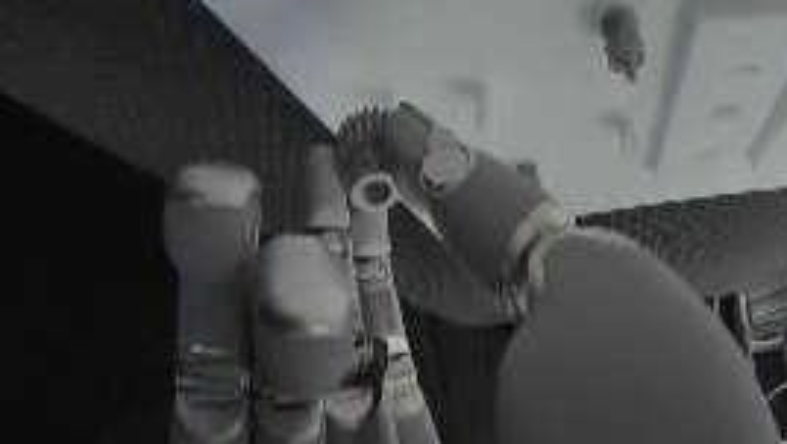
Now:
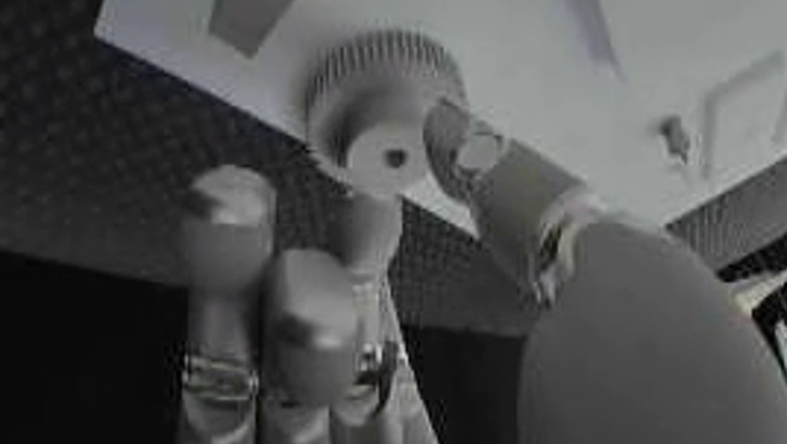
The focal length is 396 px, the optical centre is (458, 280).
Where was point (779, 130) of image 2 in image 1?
[763, 137]
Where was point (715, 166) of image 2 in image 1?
[669, 143]
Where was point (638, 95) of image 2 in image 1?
out of view
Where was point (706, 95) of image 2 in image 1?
out of view
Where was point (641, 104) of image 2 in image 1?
out of view
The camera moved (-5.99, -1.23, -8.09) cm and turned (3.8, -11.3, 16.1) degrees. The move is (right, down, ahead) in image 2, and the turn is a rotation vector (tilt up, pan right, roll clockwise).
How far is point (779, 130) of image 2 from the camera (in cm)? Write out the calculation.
Match in image 1: (763, 137)
Lens distortion: too large to triangulate
Estimated depth: about 22.5 cm
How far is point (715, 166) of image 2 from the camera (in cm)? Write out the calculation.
Match in image 1: (669, 143)
Lens distortion: too large to triangulate
Estimated depth: about 24.5 cm
